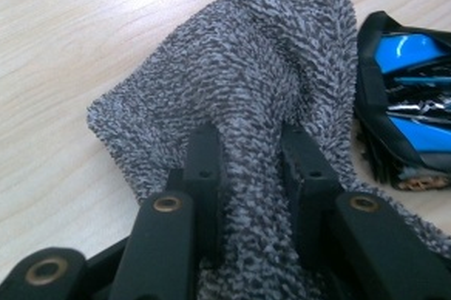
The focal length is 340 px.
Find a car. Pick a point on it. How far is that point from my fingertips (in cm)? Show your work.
Where the fingertips would meet: at (241, 152), depth ≈ 11.4 cm
Car: at (448, 99), depth ≈ 12.8 cm
Ahead = object depth − fingertip depth = 12.8 − 11.4 = 1.4 cm
Right of the fingertips ≈ 8.1 cm
Down from the fingertips ≈ -1.9 cm
Total distance = √(ahead² + right² + down²) = √(1.4² + 8.1² + (-1.9)²) = 8.4 cm
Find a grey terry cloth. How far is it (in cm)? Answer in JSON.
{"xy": [250, 70], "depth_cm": 9.6}
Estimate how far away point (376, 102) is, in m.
0.129
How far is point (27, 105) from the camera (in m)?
0.159
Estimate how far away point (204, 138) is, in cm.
9.0
